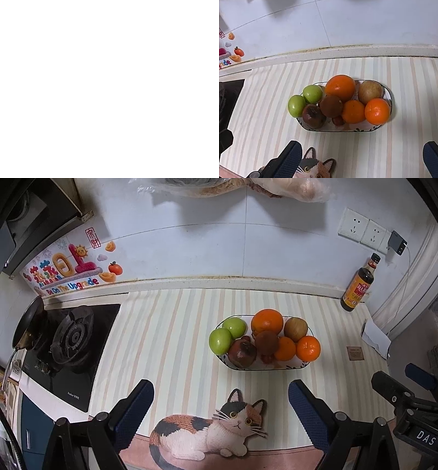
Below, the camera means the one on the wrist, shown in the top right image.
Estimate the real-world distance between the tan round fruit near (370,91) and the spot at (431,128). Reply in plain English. Measured point to point, the tan round fruit near (370,91) and the spot at (431,128) are 7.6 inches apart.
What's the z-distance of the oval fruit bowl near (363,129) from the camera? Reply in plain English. In camera coordinates, the oval fruit bowl near (363,129) has a depth of 14.8 inches.
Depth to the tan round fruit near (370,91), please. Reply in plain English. The tan round fruit near (370,91) lies at roughly 15.0 inches from the camera.
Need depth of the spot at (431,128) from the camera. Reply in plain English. The distance from the camera to the spot at (431,128) is 13.3 inches.
